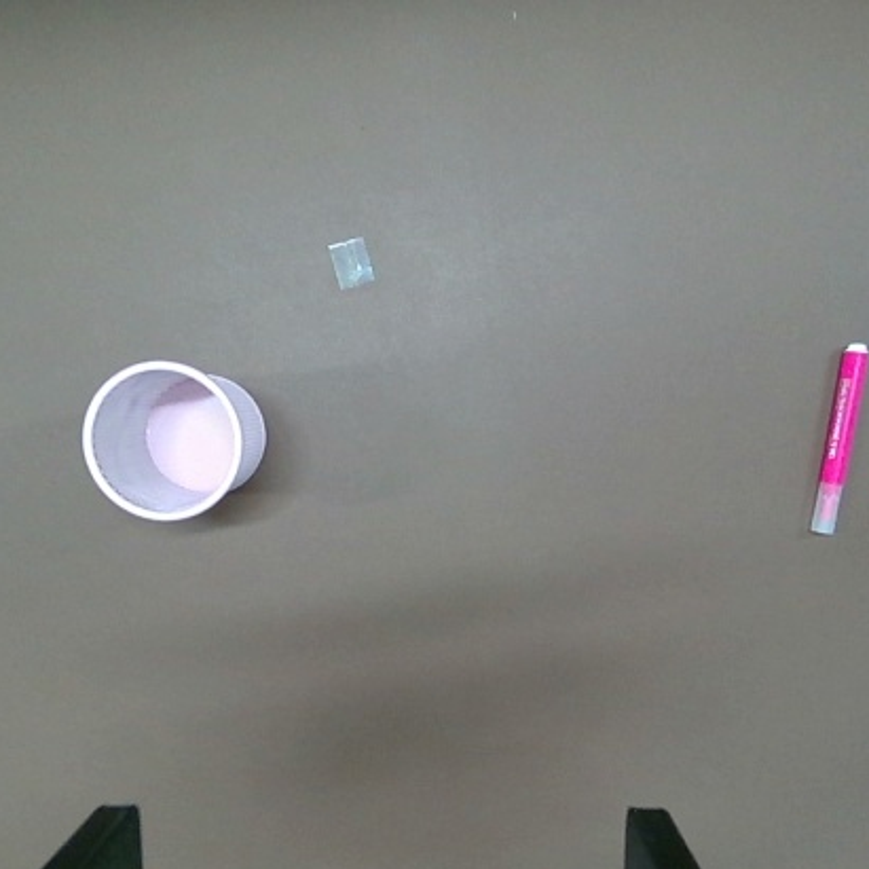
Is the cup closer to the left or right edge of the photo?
left
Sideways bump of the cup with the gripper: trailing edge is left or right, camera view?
right
